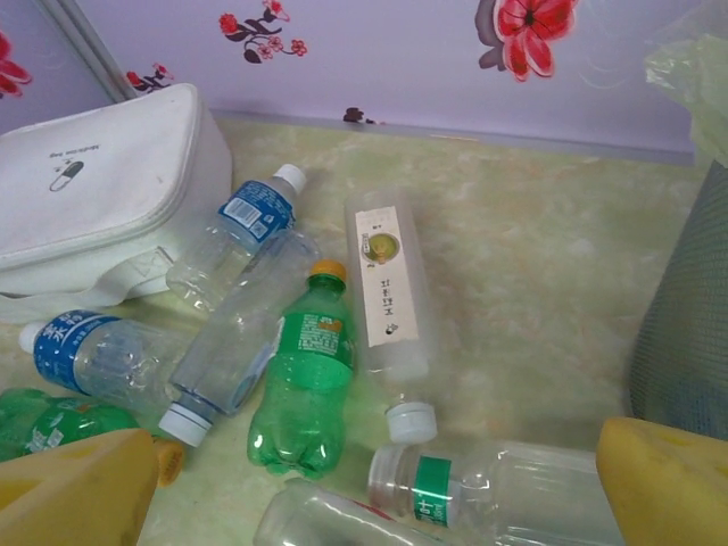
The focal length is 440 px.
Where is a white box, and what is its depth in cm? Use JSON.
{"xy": [107, 188], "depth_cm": 39.4}
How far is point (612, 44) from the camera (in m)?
0.383
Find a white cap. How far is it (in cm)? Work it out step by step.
Position in the image: (413, 423)
Endpoints: (389, 427), (435, 418)
Apparent size = √((435 - 389)² + (427 - 418)²) = 47 px
Real size ≈ 2.9 cm
Distance = focal length · real size / apparent size = 440 · 2.9 / 47 = 27.1 cm
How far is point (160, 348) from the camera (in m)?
0.319
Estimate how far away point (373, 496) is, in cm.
25.7
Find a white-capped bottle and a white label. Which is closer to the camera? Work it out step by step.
White-capped bottle: pixel (262, 209), depth ≈ 39.1 cm
White label: pixel (385, 279), depth ≈ 31.7 cm
Compare the depths: 31.7 < 39.1
Answer: white label
